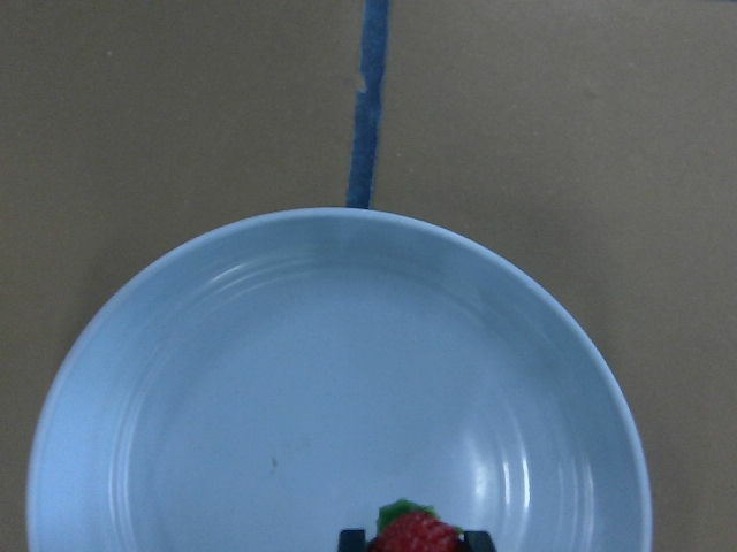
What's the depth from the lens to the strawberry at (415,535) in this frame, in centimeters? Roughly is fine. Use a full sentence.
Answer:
The strawberry at (415,535) lies at roughly 14 cm from the camera.
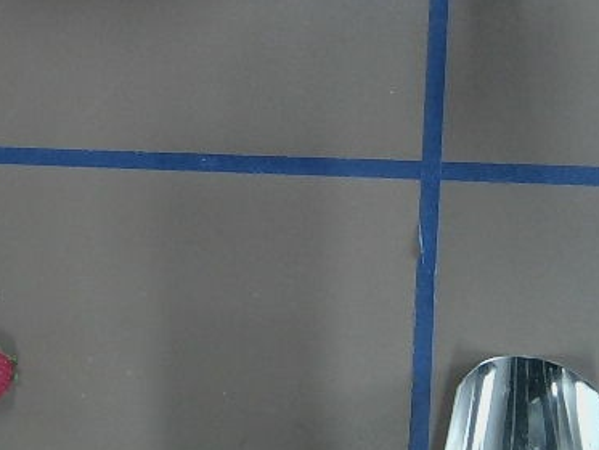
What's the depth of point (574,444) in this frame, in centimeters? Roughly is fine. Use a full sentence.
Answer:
Point (574,444) lies at roughly 36 cm from the camera.
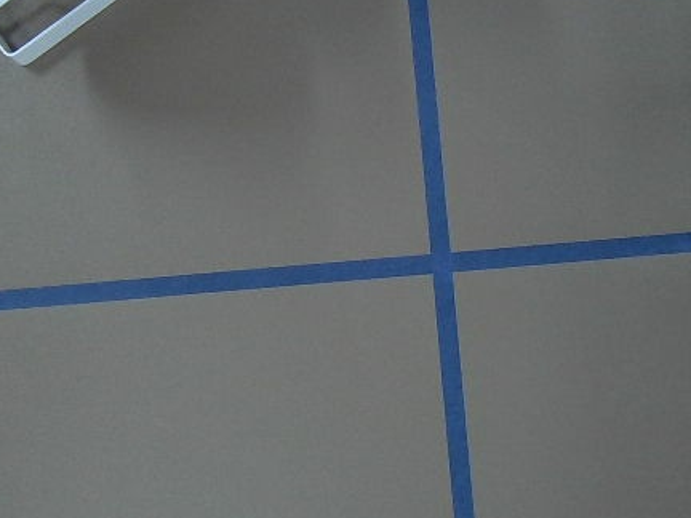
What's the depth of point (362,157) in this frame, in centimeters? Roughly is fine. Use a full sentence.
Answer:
Point (362,157) lies at roughly 37 cm from the camera.
